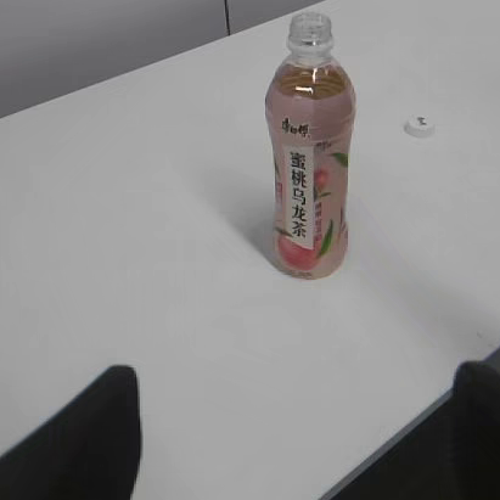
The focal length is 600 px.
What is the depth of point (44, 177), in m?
0.619
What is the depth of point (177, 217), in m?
0.565
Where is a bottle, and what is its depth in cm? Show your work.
Position in the image: (310, 97)
Opposite edges: (273, 145), (348, 145)
Apparent size = 348 - 273 = 75 px
Actual size ≈ 5.3 cm
Distance from the camera = focal length * actual size / apparent size = 600 * 5.3 / 75 = 42.4 cm
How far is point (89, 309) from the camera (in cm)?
48.7
